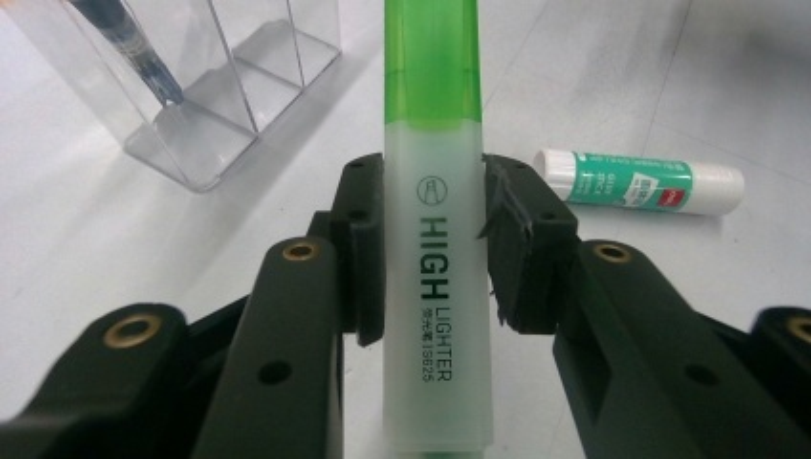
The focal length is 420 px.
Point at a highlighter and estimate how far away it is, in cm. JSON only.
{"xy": [437, 396], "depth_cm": 8.3}
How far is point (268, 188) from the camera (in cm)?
20.8
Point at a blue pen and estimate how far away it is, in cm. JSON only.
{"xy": [150, 67], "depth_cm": 14.7}
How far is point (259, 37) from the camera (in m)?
0.186
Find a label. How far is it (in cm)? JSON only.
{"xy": [618, 180], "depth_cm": 19.5}
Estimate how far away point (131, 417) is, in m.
0.047
